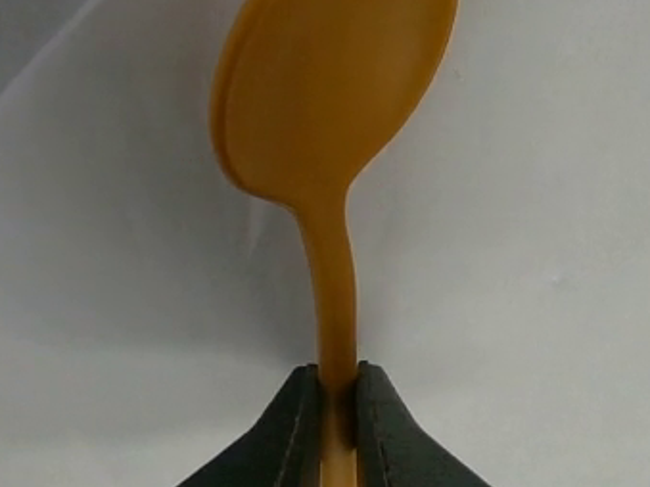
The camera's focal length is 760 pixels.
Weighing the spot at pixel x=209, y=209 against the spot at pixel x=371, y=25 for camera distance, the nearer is the spot at pixel x=371, y=25.
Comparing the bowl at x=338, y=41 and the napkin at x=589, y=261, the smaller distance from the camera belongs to the bowl.
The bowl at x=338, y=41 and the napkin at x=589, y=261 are 3 inches apart.
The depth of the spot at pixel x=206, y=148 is 5 inches.
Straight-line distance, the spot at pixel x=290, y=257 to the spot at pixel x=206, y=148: 1 inch.
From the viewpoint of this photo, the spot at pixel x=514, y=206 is 5 inches away.
